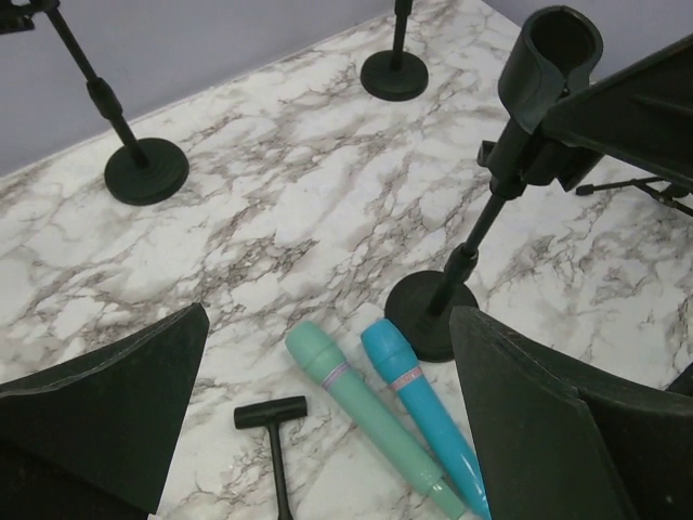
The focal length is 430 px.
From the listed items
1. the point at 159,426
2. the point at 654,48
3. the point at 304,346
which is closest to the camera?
the point at 159,426

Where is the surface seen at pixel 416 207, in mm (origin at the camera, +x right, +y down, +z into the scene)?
(89, -77, 567)

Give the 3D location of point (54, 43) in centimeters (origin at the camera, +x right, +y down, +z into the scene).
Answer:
(-35.7, -26.8, 50.8)

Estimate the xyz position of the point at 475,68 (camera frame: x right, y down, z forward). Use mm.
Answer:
(212, -328, 704)

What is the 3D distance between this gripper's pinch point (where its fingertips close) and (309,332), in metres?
0.299

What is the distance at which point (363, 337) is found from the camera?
0.450m

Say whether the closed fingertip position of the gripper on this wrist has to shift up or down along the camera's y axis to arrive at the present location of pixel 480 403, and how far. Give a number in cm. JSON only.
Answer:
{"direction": "down", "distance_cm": 2.0}

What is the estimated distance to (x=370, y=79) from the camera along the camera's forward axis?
26.14 inches

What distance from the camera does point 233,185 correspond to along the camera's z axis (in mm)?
576

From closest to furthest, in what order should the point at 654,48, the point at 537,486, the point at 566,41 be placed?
1. the point at 537,486
2. the point at 566,41
3. the point at 654,48

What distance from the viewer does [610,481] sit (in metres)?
0.062

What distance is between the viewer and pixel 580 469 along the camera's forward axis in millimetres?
68

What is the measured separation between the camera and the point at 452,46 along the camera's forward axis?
28.83 inches

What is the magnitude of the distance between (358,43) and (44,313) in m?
0.621

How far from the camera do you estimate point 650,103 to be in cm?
16.5

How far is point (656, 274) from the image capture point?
529 millimetres

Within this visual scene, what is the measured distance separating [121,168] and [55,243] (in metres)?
0.126

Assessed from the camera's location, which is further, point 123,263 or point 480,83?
point 480,83

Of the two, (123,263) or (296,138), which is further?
(296,138)

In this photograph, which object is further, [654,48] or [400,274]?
[654,48]

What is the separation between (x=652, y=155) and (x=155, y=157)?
568 millimetres

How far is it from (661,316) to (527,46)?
0.437 m

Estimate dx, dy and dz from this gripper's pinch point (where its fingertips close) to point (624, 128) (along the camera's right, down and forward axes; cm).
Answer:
(12.1, -7.6, 2.6)

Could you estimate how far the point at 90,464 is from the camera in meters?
0.083

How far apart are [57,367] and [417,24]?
2.719 feet

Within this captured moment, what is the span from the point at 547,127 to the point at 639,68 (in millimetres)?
40

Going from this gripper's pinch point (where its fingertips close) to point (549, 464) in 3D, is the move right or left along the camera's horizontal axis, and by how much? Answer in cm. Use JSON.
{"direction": "right", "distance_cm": 4.4}
